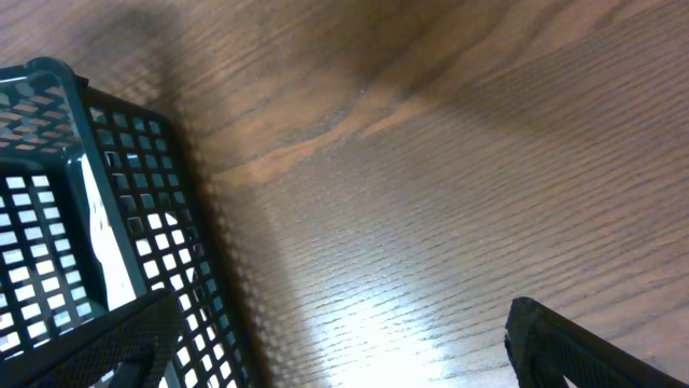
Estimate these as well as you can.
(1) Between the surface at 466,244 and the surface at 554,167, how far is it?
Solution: My estimate is 6.6 cm.
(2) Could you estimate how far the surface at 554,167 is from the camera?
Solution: Estimated at 19.9 cm.
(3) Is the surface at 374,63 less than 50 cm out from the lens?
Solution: yes
